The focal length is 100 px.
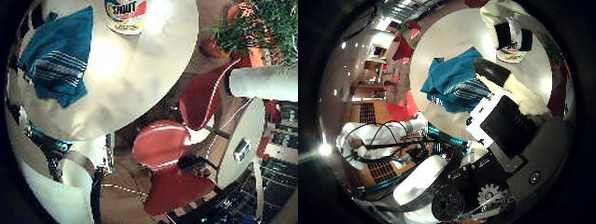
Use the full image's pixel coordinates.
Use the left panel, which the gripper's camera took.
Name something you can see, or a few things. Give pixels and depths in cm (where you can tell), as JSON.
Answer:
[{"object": "round white table", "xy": [148, 76], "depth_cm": 27.4}, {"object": "leafy plant", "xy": [275, 13]}, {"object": "bottle", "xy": [130, 8]}]

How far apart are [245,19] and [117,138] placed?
1958 mm

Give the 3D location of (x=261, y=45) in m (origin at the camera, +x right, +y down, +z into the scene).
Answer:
(1.211, -0.723, 0.376)

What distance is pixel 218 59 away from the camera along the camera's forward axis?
1201 mm

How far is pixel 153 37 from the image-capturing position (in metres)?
0.247

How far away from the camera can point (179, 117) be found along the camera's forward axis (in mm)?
1246

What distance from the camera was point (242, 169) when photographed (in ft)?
2.284

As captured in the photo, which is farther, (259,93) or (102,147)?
(259,93)

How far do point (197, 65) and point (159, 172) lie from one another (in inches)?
55.80

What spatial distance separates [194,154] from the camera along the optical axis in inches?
61.43

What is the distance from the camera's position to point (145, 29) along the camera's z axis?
238mm

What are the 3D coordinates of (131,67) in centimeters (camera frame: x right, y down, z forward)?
(-5.5, -12.5, 26.0)

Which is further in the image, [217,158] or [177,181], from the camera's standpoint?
[217,158]

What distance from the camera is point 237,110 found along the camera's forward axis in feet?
5.655

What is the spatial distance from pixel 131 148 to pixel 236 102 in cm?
241.3

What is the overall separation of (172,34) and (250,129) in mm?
949

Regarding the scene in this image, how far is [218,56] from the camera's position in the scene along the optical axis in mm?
893
